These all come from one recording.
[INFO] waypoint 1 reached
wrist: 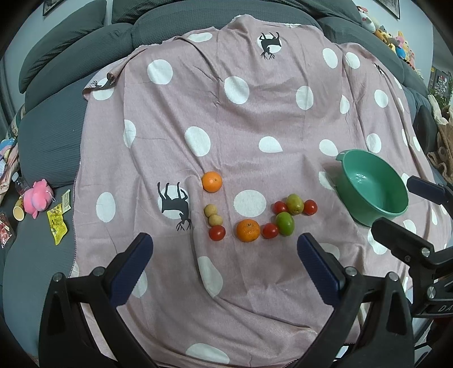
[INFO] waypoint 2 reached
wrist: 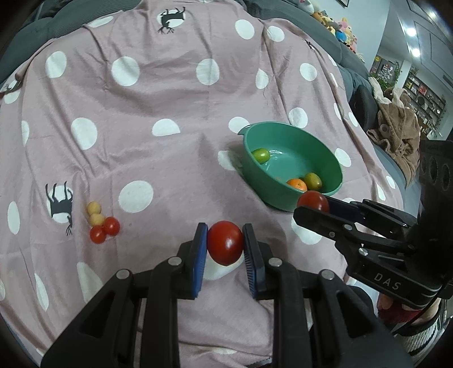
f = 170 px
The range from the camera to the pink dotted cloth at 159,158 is 33.8 cm.
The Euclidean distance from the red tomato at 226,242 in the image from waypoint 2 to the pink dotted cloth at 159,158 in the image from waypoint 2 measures 28.7 cm.
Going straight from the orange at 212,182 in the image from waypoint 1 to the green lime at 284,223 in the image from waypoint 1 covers 17.1 cm.
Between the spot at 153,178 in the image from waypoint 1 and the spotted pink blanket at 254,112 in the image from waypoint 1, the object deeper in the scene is the spotted pink blanket at 254,112 in the image from waypoint 1.
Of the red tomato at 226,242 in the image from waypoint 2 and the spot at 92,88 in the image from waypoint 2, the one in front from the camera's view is the red tomato at 226,242 in the image from waypoint 2.
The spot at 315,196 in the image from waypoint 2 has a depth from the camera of 14.0 cm.
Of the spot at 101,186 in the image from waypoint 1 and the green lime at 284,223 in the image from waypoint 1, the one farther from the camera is the spot at 101,186 in the image from waypoint 1.
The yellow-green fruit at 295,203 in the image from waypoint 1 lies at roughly 31.5 cm from the camera.
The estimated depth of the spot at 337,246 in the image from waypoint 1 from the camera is 24.1 cm.
